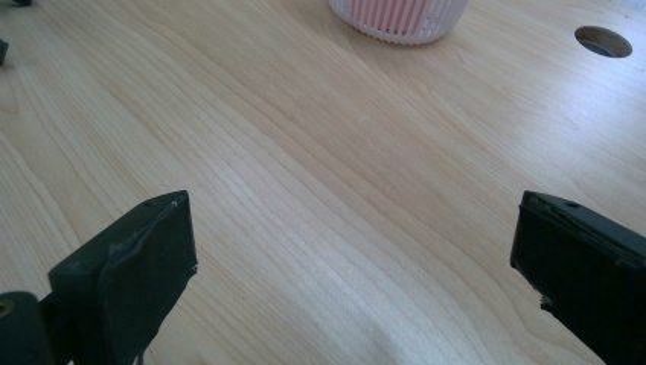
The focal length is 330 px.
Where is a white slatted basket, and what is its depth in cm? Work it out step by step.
Pixel: (402, 22)
Edges: (346, 22), (456, 22)
Span in pixels = 456 − 346 = 110 px
Physical span ≈ 9.1 cm
Depth = focal length × physical span / span in pixels = 330 × 9.1 / 110 = 27.3 cm
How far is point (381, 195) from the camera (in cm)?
20.2
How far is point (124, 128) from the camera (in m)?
0.221
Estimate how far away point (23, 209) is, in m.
0.185
